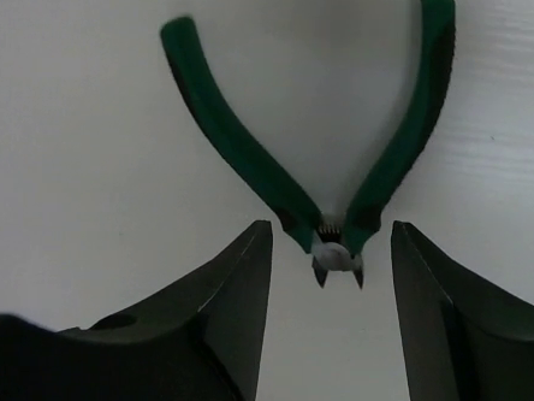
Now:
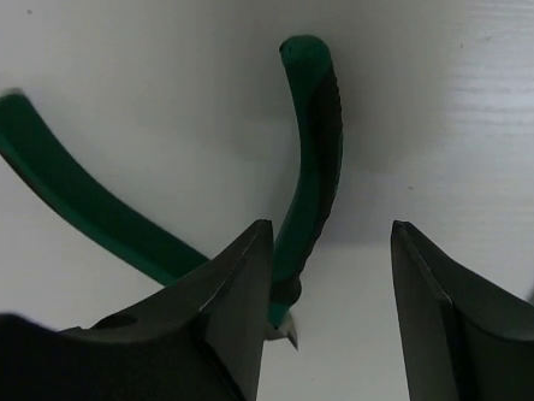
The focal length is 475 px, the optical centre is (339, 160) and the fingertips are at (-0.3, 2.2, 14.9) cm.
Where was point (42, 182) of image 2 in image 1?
[195, 92]
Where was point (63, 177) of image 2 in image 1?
[208, 93]
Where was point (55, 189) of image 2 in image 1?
[203, 101]
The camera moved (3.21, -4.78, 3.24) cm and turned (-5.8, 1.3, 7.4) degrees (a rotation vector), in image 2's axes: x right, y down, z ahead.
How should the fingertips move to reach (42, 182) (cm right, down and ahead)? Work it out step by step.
In image 1: (195, 92)
Lens distortion: small
Without the rotation = (195, 92) rotated by (5.8, -1.3, -7.4) degrees = (170, 62)
Disparity in x = 170 − 42 = 128 px
Pixels from centre = 170 − 339 = -169 px
Depth = (focal length × move right − pixels from centre × move ahead) ÷ disparity = (475 × 3.21 − (-169) × 3.24) ÷ 128 = (1524.75 − (-547.56)) ÷ 128 = 2072.31 ÷ 128 = 16.2 cm
Right of the camera ≈ -10.3 cm
Down from the camera ≈ 0.8 cm
From the fingertips = (right, down, depth) − fingertips = (-10.3, 0.8, 16.2) − (-0.3, 2.2, 14.9) = (-10.0, -1.4, 1.3) cm
Would the fingertips close on that exact spot? no
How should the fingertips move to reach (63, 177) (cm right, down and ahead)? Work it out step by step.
In image 1: (208, 93)
Lens distortion: small
Without the rotation = (208, 93) rotated by (5.8, -1.3, -7.4) degrees = (183, 61)
Disparity in x = 183 − 63 = 120 px
Pixels from centre = 183 − 339 = -156 px
Depth = (focal length × move right − pixels from centre × move ahead) ÷ disparity = (475 × 3.21 − (-156) × 3.24) ÷ 120 = (1524.75 − (-505.44)) ÷ 120 = 2030.19 ÷ 120 = 16.9 cm
Right of the camera = (x − centre x) × depth ÷ focal length = (63 − 339) × 16.9 ÷ 475 = -9.8 cm
Down from the camera = (y − centre y) × depth ÷ focal length = (177 − 160) × 16.9 ÷ 475 = 0.6 cm
From the fingertips = (right, down, depth) − fingertips = (-9.8, 0.6, 16.9) − (-0.3, 2.2, 14.9) = (-9.5, -1.6, 2.0) cm
Would the fingertips close on that exact spot? no
